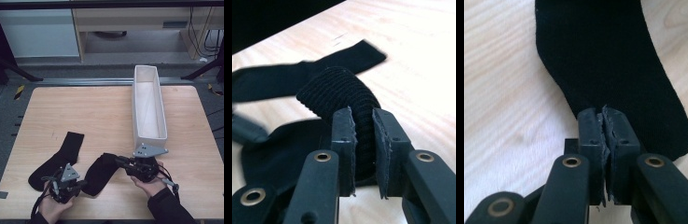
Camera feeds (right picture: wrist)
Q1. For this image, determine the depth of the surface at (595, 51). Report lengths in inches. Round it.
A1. Somewhere near 5 inches.

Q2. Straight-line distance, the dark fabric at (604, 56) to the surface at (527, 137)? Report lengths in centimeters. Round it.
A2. I get 6 centimeters.

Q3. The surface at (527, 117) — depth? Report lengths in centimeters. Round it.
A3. Somewhere near 13 centimeters.

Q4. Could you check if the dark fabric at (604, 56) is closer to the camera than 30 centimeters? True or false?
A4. True.

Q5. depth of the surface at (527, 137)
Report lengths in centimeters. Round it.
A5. Approximately 13 centimeters.

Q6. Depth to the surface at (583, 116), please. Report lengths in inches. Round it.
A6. The depth is 4 inches.

